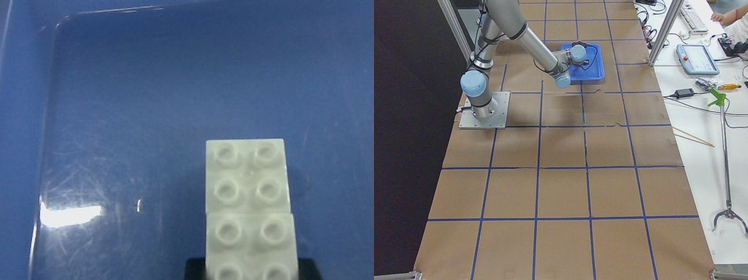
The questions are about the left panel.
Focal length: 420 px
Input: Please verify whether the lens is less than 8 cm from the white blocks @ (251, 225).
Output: no
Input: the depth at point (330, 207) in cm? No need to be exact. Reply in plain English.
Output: By my estimate, point (330, 207) is 17 cm from the camera.
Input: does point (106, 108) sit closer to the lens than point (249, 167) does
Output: no
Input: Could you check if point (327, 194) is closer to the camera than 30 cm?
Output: yes
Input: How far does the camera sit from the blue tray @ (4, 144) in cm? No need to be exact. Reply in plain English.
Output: Looking through the camera, the blue tray @ (4, 144) is about 18 cm away.
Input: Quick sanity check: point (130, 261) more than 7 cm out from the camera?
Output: yes
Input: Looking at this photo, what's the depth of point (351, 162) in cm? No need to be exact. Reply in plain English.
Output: Relative to the camera, point (351, 162) sits at a depth of 18 cm.
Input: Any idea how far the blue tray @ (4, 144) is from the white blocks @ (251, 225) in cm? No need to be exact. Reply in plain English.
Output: The white blocks @ (251, 225) lie at a distance from the blue tray @ (4, 144) of about 11 cm.
